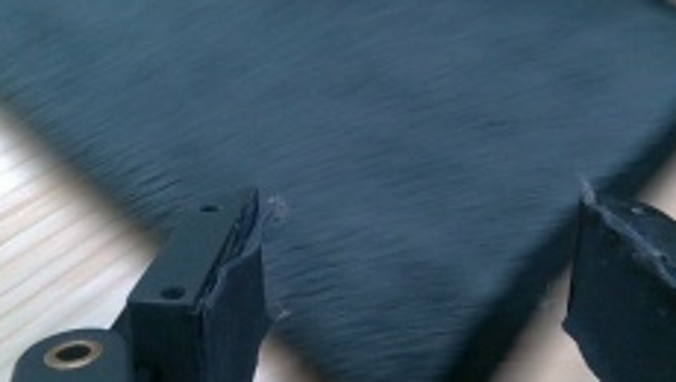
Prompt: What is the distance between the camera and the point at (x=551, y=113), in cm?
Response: about 18.9 cm

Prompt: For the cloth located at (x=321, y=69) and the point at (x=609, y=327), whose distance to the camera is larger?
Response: the cloth located at (x=321, y=69)

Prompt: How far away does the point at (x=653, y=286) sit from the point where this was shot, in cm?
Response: about 7.8 cm

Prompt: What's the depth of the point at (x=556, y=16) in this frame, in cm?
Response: about 21.7 cm

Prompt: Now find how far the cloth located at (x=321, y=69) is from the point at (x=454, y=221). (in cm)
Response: about 6.1 cm

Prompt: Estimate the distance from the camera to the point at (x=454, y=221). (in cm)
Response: about 15.8 cm

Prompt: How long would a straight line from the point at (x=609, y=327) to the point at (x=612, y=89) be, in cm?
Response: about 13.1 cm

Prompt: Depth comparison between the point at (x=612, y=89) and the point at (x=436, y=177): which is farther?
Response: the point at (x=612, y=89)

